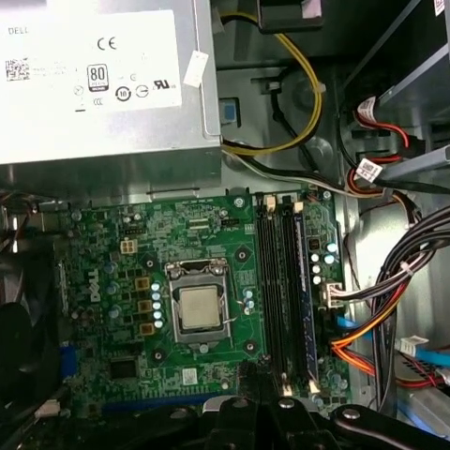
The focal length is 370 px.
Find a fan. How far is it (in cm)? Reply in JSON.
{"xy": [6, 319], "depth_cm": 19.5}
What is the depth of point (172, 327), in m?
0.297
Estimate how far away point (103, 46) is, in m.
0.159
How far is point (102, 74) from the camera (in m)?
0.159
